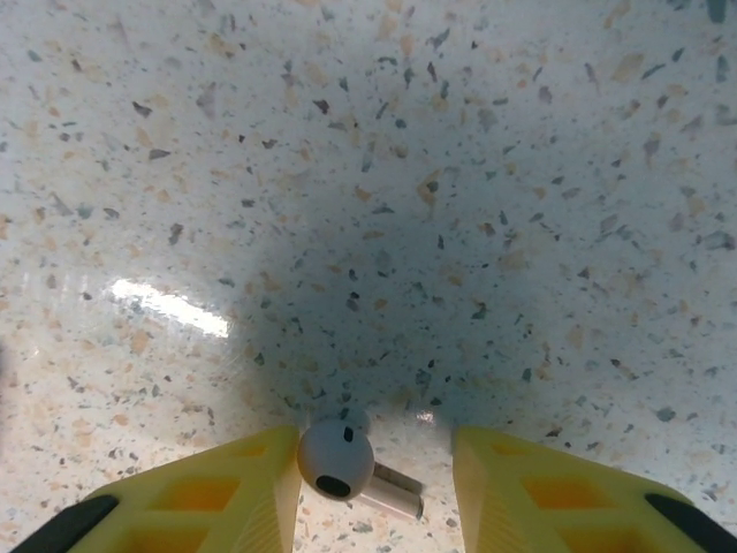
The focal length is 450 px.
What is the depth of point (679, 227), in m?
0.080
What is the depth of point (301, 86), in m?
0.074
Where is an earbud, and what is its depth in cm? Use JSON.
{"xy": [334, 454], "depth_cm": 8.4}
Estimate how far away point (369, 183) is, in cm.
7.9
